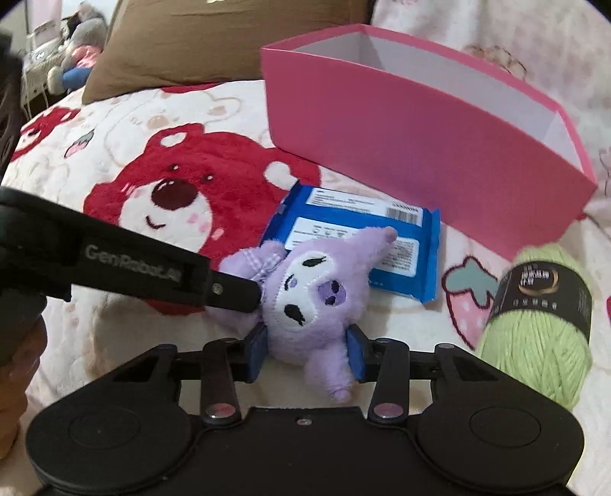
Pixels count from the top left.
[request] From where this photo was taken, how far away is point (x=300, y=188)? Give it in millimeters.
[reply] 241
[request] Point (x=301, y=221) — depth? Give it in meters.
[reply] 0.215
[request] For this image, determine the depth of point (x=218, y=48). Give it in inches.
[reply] 14.2
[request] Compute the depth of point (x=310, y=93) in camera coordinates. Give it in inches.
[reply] 8.5
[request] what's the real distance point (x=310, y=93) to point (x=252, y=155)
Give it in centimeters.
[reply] 9.8
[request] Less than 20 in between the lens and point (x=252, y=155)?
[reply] Yes.
